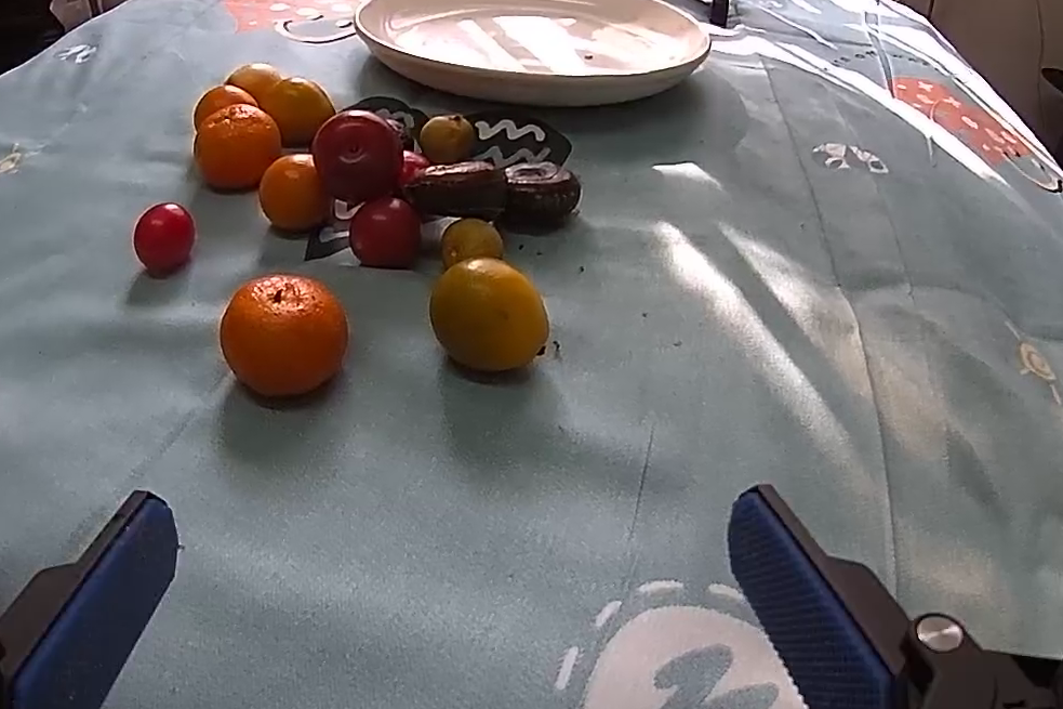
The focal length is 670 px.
I'd like to know the distance between the light blue patterned cloth at (454, 646) and the orange at (287, 328). Report lengths in mm. Leave out the unit.
Answer:
112
Width of the orange at (287, 328) greater than 20 mm? True or false?
Answer:
True.
how wide would u say the dark red apple at (358, 153) is
Report lengths in mm. Leave out the unit.
Answer:
36
which is deeper the light blue patterned cloth or the orange at (287, 328)
Answer:
orange
